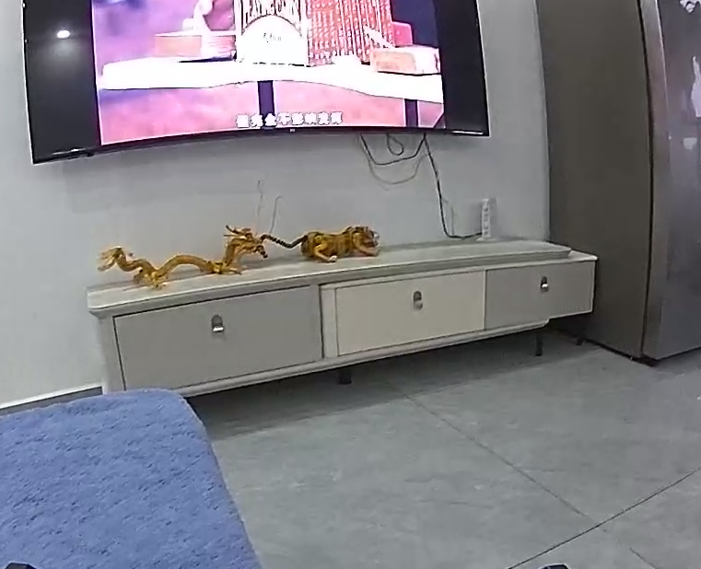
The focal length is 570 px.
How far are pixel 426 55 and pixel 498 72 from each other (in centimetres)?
41.5

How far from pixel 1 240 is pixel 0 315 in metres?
0.231

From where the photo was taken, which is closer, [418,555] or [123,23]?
[418,555]

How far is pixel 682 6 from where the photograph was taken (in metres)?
1.765

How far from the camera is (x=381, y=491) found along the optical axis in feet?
4.009

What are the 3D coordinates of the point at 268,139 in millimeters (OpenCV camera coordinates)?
(-250, -472, 1771)

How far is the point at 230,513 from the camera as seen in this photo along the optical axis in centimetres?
37.6

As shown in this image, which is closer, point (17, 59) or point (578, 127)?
point (17, 59)

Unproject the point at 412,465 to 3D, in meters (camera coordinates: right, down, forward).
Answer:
(0.155, 0.435, 1.327)

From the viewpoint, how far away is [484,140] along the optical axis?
216.6 centimetres

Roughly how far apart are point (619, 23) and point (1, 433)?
2.264m

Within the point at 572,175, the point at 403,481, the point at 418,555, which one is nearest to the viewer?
the point at 418,555

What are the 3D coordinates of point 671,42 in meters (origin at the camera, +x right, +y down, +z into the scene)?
(1.209, -0.977, 1.762)

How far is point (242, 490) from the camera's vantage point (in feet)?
4.007

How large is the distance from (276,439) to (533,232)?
1486 millimetres

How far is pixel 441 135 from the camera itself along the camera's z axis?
2.072 metres

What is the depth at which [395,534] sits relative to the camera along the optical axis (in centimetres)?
106.0

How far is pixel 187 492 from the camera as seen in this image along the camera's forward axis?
39.7cm

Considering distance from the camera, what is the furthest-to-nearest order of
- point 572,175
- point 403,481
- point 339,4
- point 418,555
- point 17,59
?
point 572,175 > point 339,4 > point 17,59 > point 403,481 > point 418,555

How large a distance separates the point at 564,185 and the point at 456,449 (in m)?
1.370

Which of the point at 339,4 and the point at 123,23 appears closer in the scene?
the point at 123,23

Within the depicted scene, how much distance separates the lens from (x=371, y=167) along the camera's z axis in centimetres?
196.7

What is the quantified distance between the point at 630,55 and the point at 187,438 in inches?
82.07
